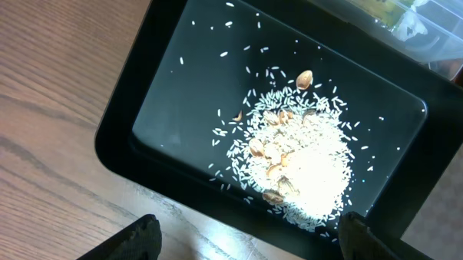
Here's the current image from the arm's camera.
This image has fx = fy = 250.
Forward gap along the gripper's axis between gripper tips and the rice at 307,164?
about 5.4 inches
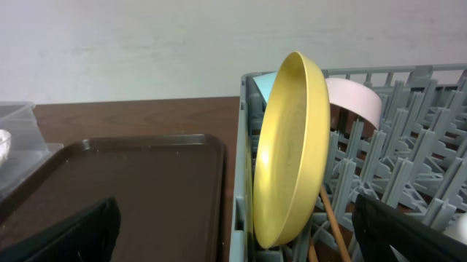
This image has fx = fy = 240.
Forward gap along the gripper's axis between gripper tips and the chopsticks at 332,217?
about 4.8 inches
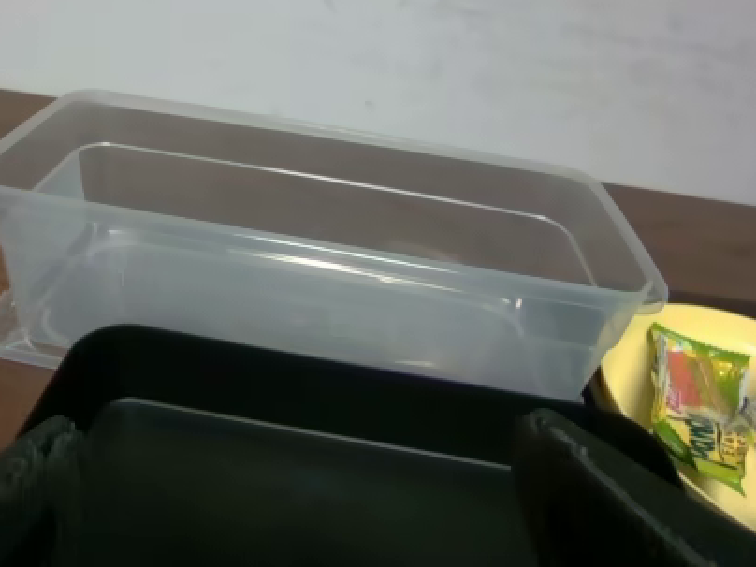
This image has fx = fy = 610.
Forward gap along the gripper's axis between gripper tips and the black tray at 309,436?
about 6.1 inches
